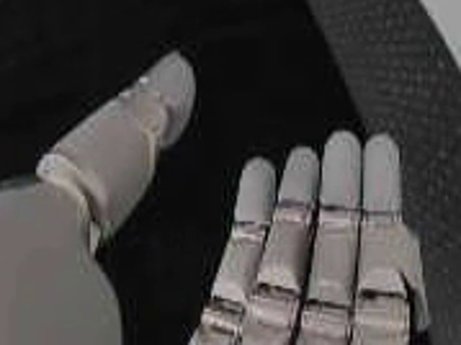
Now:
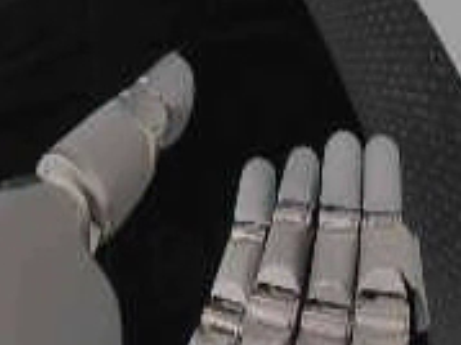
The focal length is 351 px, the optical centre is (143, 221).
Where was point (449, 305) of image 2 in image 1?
[450, 300]
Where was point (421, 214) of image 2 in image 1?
[421, 211]
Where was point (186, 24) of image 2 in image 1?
[186, 23]
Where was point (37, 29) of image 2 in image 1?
[36, 28]
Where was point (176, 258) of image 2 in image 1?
[176, 256]
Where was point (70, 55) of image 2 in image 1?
[70, 53]
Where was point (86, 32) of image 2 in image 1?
[85, 30]
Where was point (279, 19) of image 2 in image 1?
[278, 16]
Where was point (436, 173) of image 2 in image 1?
[437, 169]
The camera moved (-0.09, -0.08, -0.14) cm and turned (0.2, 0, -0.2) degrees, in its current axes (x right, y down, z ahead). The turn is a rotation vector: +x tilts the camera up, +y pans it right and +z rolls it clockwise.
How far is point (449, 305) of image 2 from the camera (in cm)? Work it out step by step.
Same point in image 1: (450, 300)
Lens distortion: too large to triangulate
Depth ≈ 20.3 cm
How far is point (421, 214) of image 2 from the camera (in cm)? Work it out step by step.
Same point in image 1: (421, 211)
Lens distortion: too large to triangulate
Depth ≈ 23.2 cm
